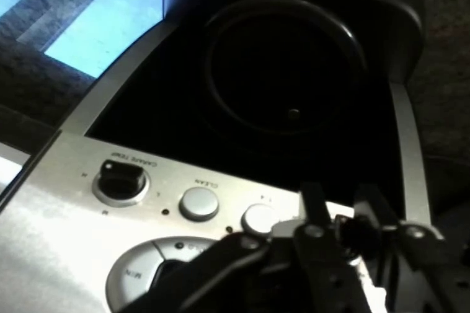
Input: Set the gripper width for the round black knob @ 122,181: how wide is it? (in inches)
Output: 0.8 in
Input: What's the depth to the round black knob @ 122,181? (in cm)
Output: 16.5 cm
